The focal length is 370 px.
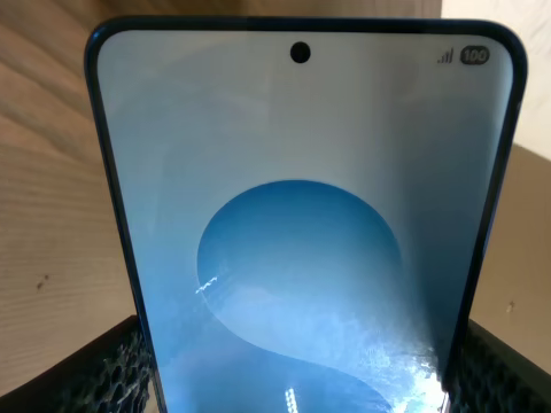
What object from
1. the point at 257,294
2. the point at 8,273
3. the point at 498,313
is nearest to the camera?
the point at 257,294

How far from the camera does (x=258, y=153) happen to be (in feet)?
0.247

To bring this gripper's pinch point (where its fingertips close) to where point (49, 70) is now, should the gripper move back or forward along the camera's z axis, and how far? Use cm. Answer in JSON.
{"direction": "forward", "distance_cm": 6.3}

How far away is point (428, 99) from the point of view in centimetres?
6.7

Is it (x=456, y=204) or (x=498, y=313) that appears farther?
(x=498, y=313)

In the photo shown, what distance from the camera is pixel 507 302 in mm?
719

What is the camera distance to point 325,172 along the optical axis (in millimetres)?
75

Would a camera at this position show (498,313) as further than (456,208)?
Yes

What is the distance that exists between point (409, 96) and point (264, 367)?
0.073 metres

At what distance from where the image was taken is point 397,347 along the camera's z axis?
0.088m

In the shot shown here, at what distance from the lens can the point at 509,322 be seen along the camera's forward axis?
71.3 centimetres

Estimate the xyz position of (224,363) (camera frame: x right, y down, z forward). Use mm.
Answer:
(-13, 40, 96)

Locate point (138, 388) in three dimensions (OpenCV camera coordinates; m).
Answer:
(-0.031, 0.042, 0.088)

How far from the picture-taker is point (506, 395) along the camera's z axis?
64 millimetres

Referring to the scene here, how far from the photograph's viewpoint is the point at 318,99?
0.231 feet

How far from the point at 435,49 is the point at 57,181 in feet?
0.609

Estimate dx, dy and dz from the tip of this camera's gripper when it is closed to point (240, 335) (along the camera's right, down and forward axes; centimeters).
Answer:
(-1.5, -0.2, -0.3)

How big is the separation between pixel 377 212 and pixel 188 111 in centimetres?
4.3

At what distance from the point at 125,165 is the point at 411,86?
0.059 meters

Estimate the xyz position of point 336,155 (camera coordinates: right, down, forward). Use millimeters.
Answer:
(12, -10, 74)

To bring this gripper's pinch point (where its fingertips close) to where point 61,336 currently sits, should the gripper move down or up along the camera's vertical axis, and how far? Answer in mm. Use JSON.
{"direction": "down", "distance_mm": 54}

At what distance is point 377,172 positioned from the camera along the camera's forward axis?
0.074 metres

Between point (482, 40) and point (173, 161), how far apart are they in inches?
2.44

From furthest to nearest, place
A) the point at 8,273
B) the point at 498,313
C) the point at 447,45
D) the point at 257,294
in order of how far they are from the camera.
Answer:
the point at 498,313, the point at 8,273, the point at 257,294, the point at 447,45

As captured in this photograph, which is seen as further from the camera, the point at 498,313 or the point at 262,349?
the point at 498,313

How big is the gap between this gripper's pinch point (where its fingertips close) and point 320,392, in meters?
0.016

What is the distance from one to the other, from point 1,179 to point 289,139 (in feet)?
0.502
